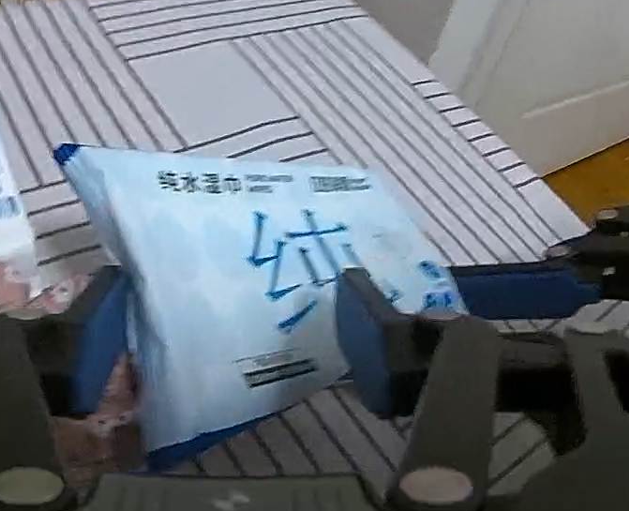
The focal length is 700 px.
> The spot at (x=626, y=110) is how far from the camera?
142.7 centimeters
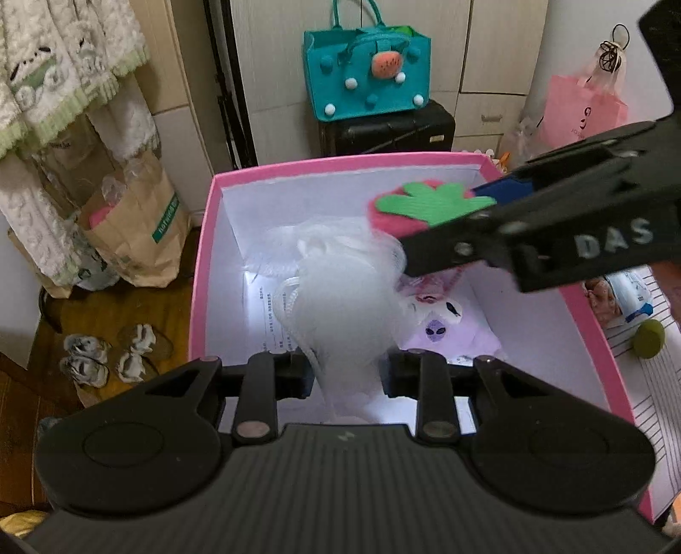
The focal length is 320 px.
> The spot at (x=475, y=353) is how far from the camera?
21.4 centimeters
